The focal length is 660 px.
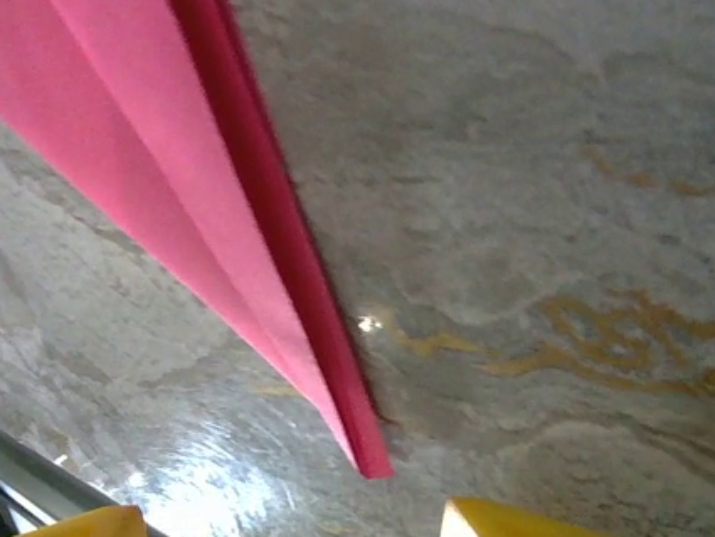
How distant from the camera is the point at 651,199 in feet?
0.227

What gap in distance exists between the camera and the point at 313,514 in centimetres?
13.1

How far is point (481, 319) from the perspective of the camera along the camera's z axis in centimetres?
8.7

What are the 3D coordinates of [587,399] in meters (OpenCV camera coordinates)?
(0.028, 0.016, 0.082)

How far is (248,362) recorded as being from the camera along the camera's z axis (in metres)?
0.125

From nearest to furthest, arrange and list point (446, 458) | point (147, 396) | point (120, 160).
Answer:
1. point (446, 458)
2. point (120, 160)
3. point (147, 396)

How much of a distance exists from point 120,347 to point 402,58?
11.1 cm

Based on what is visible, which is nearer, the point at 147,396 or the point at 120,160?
the point at 120,160

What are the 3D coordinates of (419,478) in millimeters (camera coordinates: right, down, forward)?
(10, 34, 107)

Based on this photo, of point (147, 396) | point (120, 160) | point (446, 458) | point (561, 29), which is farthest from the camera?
point (147, 396)

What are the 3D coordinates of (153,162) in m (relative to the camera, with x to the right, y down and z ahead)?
(-0.038, -0.020, 0.119)

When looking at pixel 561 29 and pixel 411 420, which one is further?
pixel 411 420

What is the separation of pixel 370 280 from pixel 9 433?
0.738 ft

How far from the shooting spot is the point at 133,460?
181 mm

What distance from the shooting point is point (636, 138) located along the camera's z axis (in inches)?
2.67

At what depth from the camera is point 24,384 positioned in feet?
0.718

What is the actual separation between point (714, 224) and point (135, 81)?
0.091m

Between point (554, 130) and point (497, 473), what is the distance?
0.050 metres

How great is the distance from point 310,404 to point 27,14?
0.096 metres

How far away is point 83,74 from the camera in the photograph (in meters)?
0.123

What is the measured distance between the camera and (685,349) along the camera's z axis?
0.073 meters

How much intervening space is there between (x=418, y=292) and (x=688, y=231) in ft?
0.115

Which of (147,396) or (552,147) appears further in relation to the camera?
(147,396)
